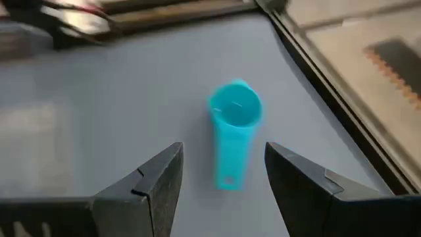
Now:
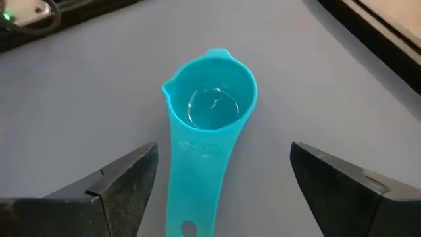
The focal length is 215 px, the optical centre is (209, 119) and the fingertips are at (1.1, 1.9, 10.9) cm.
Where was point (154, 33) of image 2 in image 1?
[186, 56]
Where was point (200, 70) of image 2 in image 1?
[230, 91]
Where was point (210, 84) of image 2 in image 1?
[234, 100]
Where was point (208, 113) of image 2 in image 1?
[232, 117]
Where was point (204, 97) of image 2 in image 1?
[229, 108]
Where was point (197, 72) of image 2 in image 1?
[228, 92]
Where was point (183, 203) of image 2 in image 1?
[228, 166]
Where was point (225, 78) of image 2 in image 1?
[242, 98]
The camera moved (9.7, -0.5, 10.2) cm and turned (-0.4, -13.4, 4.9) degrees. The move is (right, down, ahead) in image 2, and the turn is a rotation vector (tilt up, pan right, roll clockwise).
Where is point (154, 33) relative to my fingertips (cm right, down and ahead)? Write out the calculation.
Match in image 1: (186, 56)
Lens distortion: small
With the camera's turn undone = (186, 56) rotated by (0.4, 13.4, -4.9) degrees = (231, 54)
Disparity in x = 231 - 154 = 77 px
Pixels from centre = 231 - 209 = 22 px
Depth = (focal length * move right - pixels from centre * move ahead) / disparity = (215 * 9.7 - 22 * 10.2) / 77 = (2085.5 - 224.4) / 77 = 1861.1 / 77 = 24.2 cm
Right of the camera = (x - centre x) * depth / focal length = (154 - 209) * 24.2 / 215 = -6.2 cm
Down from the camera = (y - centre y) * depth / focal length = (33 - 119) * 24.2 / 215 = -9.7 cm
Offset = (right, down, depth) - fingertips = (-6.2, -9.7, 24.2) - (1.1, 1.9, 10.9) = (-7.3, -11.6, 13.3) cm
Between the fingers? no
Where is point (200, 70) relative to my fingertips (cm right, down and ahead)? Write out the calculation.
Match in image 1: (230, 91)
Lens distortion: small
With the camera's turn undone = (230, 91) rotated by (0.4, 13.4, -4.9) degrees = (280, 84)
Disparity in x = 280 - 200 = 80 px
Pixels from centre = 280 - 209 = 71 px
Depth = (focal length * move right - pixels from centre * move ahead) / disparity = (215 * 9.7 - 71 * 10.2) / 80 = (2085.5 - 724.2) / 80 = 1361.3 / 80 = 17.0 cm
Right of the camera = (x - centre x) * depth / focal length = (200 - 209) * 17.0 / 215 = -0.7 cm
Down from the camera = (y - centre y) * depth / focal length = (70 - 119) * 17.0 / 215 = -3.9 cm
Offset = (right, down, depth) - fingertips = (-0.7, -3.9, 17.0) - (1.1, 1.9, 10.9) = (-1.8, -5.8, 6.1) cm
Between the fingers? no
